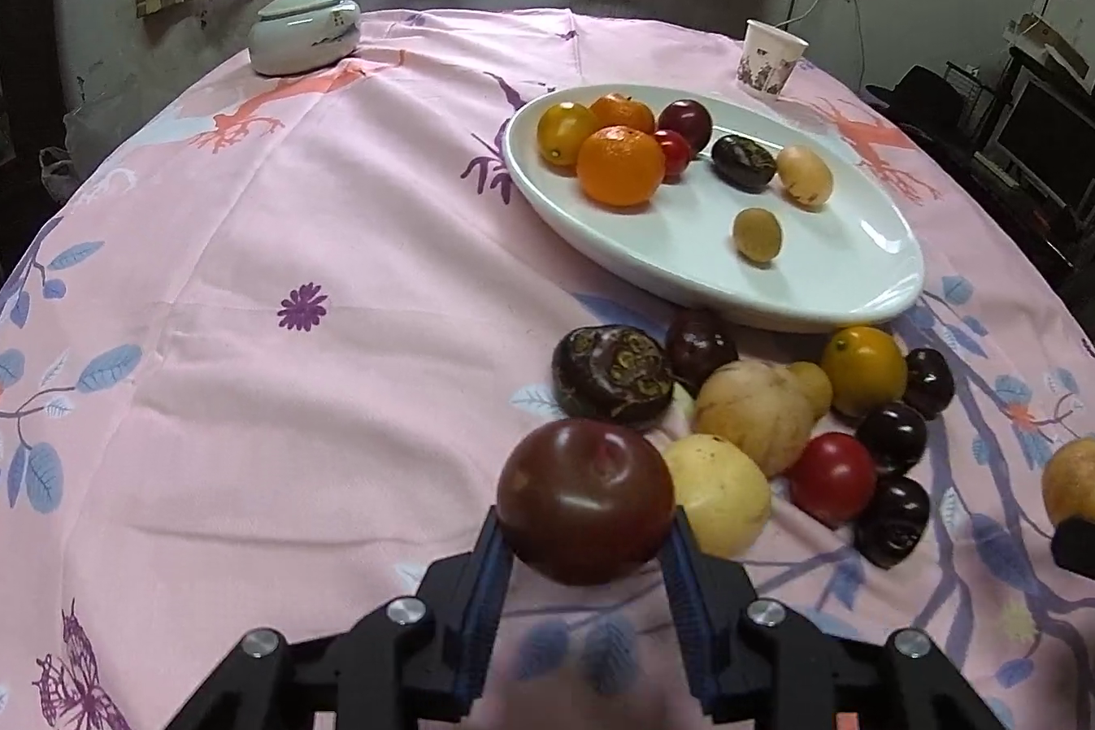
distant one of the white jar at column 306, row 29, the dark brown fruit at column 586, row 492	the white jar
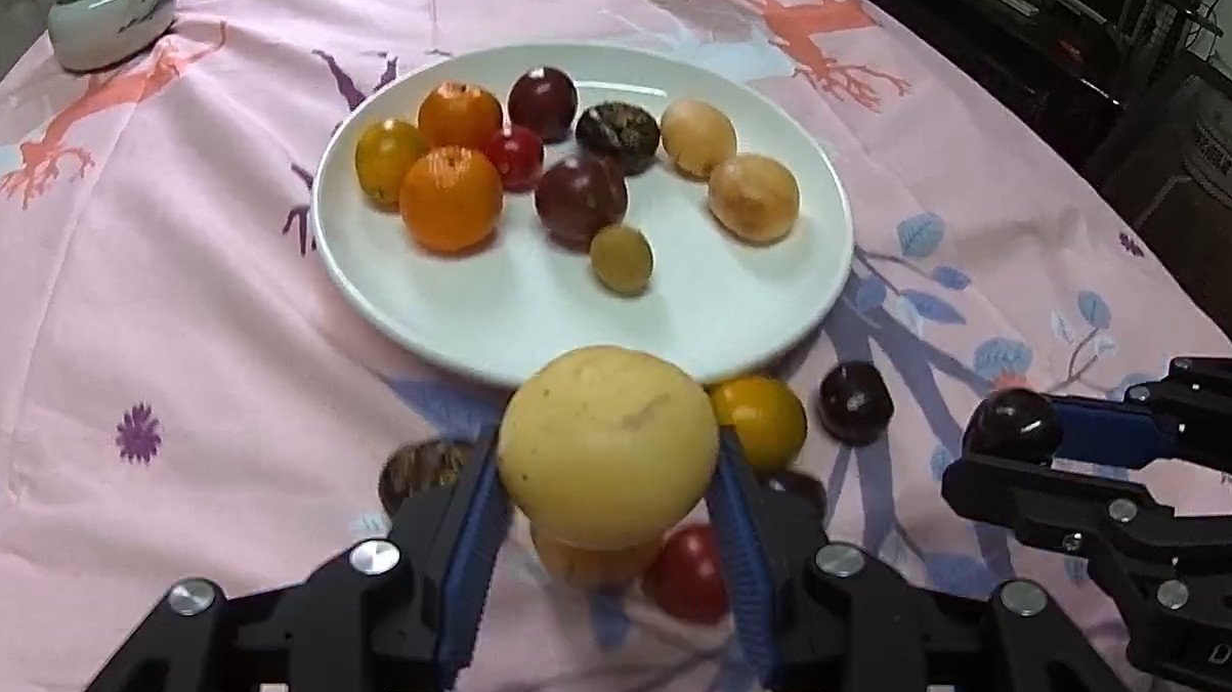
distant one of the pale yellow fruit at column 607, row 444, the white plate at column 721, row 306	the white plate
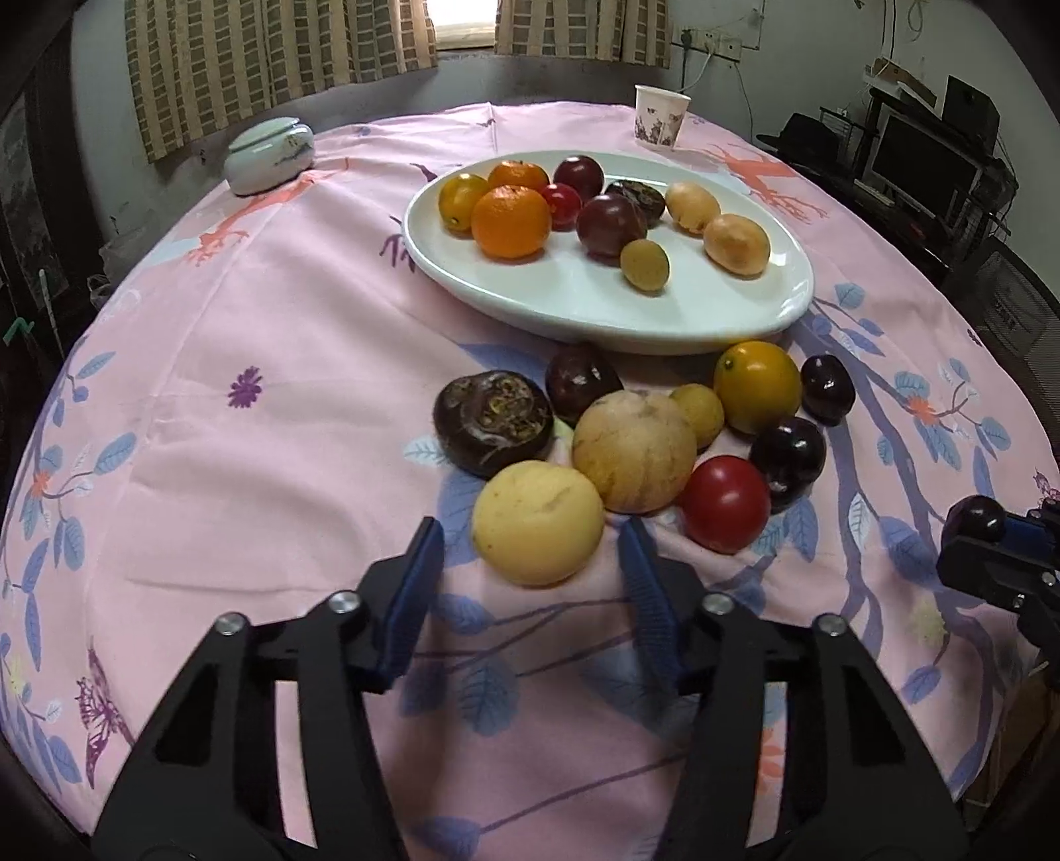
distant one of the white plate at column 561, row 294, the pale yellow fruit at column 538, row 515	the white plate
